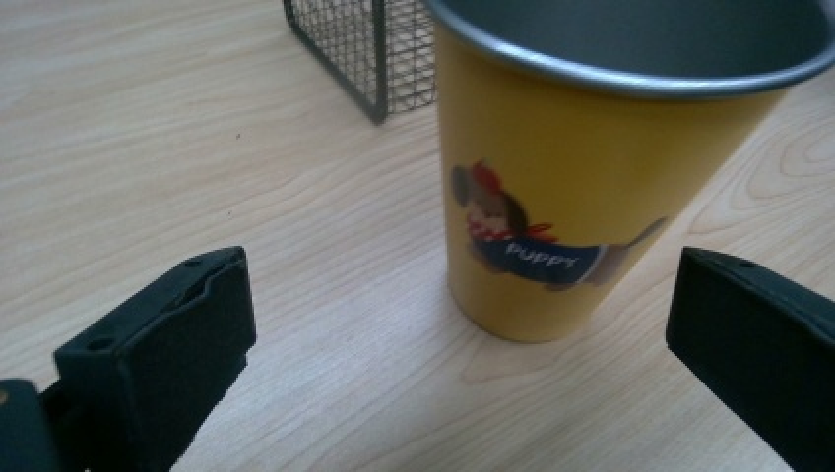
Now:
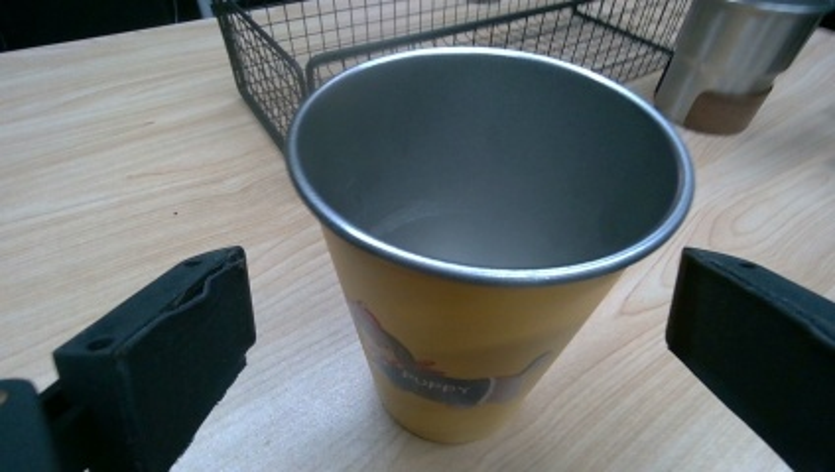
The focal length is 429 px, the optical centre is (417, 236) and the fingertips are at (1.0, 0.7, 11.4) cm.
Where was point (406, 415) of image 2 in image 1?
[487, 312]
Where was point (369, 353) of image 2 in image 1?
[460, 241]
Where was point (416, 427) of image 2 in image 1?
[495, 325]
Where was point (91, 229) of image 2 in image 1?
[159, 149]
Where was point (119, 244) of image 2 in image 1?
[187, 163]
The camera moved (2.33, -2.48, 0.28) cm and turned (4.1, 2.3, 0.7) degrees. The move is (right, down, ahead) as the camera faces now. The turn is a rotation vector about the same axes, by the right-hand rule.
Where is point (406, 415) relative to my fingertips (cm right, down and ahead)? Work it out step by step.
In image 1: (487, 312)
Lens distortion: small
Without the rotation = (487, 312) rotated by (-4.1, -2.3, -0.7) degrees = (471, 343)
Shift in y = 343 - 415 = -72 px
Pixels from centre = 343 - 236 = 107 px
Depth = (focal length * move down - pixels from centre * move ahead) / shift = (429 * (-2.48) - 107 * 0.28) / (-72) = (-1063.92 - 29.96) / (-72) = -1093.88 / (-72) = 15.2 cm
Right of the camera = (x - centre x) * depth / focal length = (406 - 417) * 15.2 / 429 = -0.4 cm
Down from the camera = (y - centre y) * depth / focal length = (415 - 236) * 15.2 / 429 = 6.3 cm
From the fingertips = (right, down, depth) - fingertips = (-0.4, 6.3, 15.2) - (1.0, 0.7, 11.4) = (-1.4, 5.6, 3.8) cm
Is that point where the fingertips would close? no
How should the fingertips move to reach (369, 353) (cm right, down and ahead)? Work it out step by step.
In image 1: (460, 241)
Lens distortion: small
Without the rotation = (460, 241) rotated by (-4.1, -2.3, -0.7) degrees = (443, 271)
Shift in y = 271 - 353 = -82 px
Pixels from centre = 271 - 236 = 35 px
Depth = (focal length * move down - pixels from centre * move ahead) / shift = (429 * (-2.48) - 35 * 0.28) / (-82) = (-1063.92 - 9.8) / (-82) = -1073.72 / (-82) = 13.1 cm
Right of the camera = (x - centre x) * depth / focal length = (369 - 417) * 13.1 / 429 = -1.5 cm
Down from the camera = (y - centre y) * depth / focal length = (353 - 236) * 13.1 / 429 = 3.6 cm
From the fingertips = (right, down, depth) - fingertips = (-1.5, 3.6, 13.1) - (1.0, 0.7, 11.4) = (-2.5, 2.9, 1.7) cm
Is that point where the fingertips would close? no
